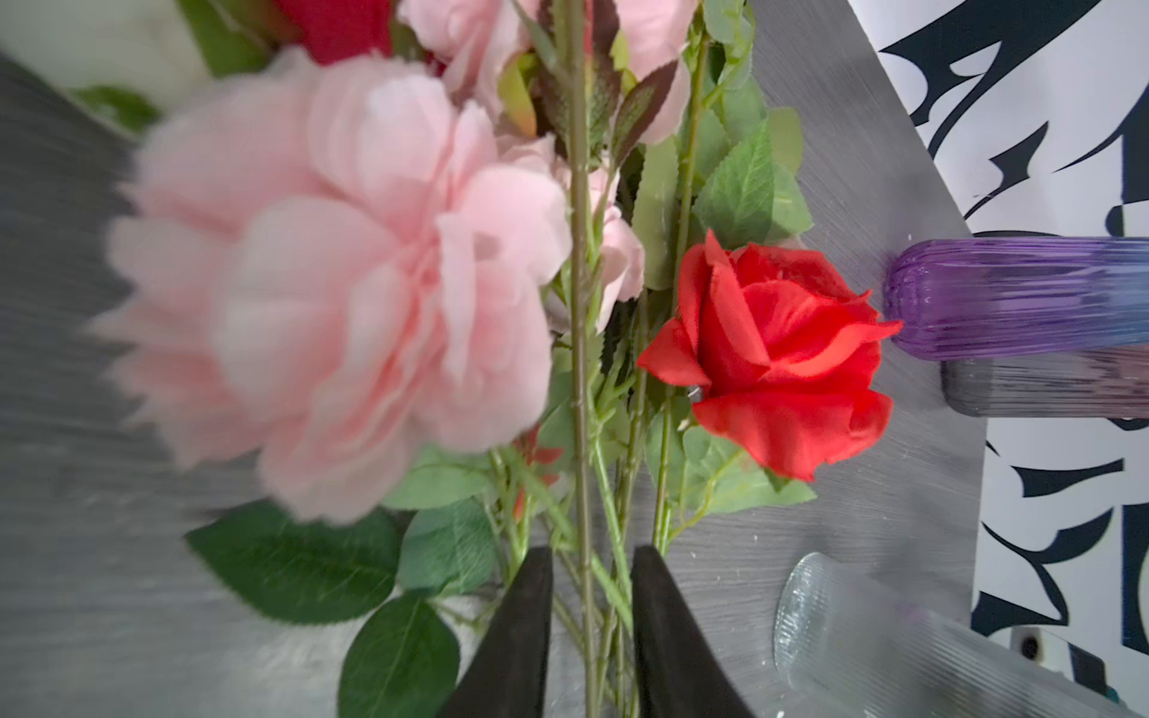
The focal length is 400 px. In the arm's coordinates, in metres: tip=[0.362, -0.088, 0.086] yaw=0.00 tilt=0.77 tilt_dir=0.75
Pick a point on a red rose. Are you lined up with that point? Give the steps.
Red rose: at (772, 337)
Spot straight below the gripper: (491, 503)
Error right in the picture ≈ 0.065 m
Error up in the picture ≈ 0.053 m
Picture right, in the arm's axes = (cos(yaw), sin(yaw)) = (cos(0.00), sin(0.00)) = (1.000, 0.000)
Picture up, in the arm's axes = (-sin(yaw), cos(yaw)) = (0.000, 1.000)
Move = error right × picture right + error up × picture up = 0.065 × (1.000, 0.000) + 0.053 × (0.000, 1.000) = (0.065, 0.053) m
Target = tip + move = (0.362, -0.088) + (0.065, 0.053) = (0.427, -0.035) m
Length of the move = √(0.065² + 0.053²) = 0.084 m
Lined up (within 0.02 m)? 0.084 ≥ 0.02, so no
